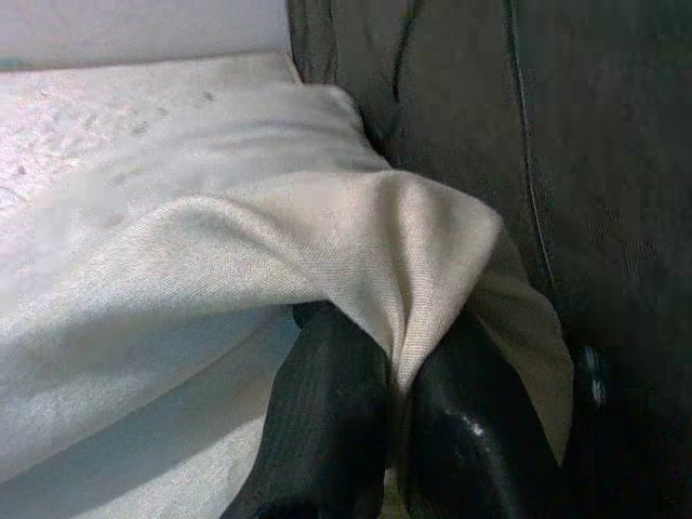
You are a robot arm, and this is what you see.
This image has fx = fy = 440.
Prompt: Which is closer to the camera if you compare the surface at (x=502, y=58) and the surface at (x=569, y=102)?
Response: the surface at (x=569, y=102)

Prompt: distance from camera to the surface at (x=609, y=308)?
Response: approx. 0.142 meters

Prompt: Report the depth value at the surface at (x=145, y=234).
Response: approx. 0.081 meters

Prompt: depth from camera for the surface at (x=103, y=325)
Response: approx. 0.079 meters

